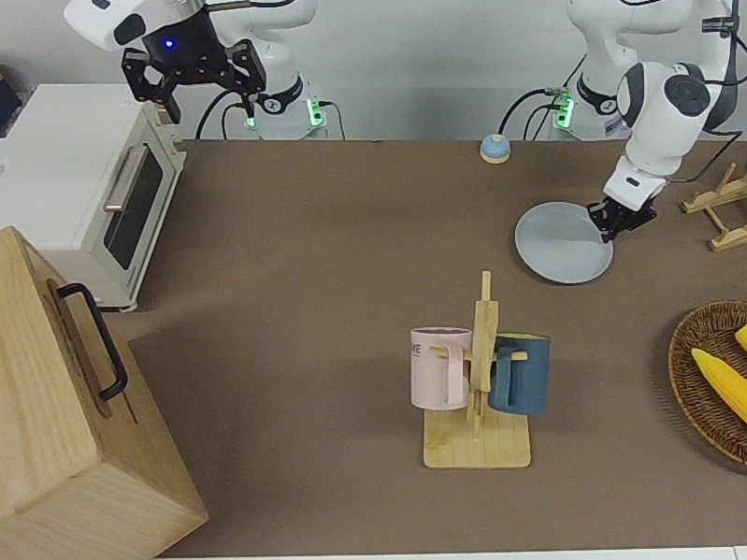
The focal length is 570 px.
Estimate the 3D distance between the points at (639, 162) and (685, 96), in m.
0.123
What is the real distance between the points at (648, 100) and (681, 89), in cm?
5.2
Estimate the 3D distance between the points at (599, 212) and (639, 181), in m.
0.133
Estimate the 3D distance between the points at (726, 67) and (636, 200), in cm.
25.0
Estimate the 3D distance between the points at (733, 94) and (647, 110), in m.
0.155
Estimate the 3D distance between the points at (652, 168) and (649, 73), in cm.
14.6
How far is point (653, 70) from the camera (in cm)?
87.6
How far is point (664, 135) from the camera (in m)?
0.831
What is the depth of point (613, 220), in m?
1.023
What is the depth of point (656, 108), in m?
0.823
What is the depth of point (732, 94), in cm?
88.5
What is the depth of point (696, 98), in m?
0.806
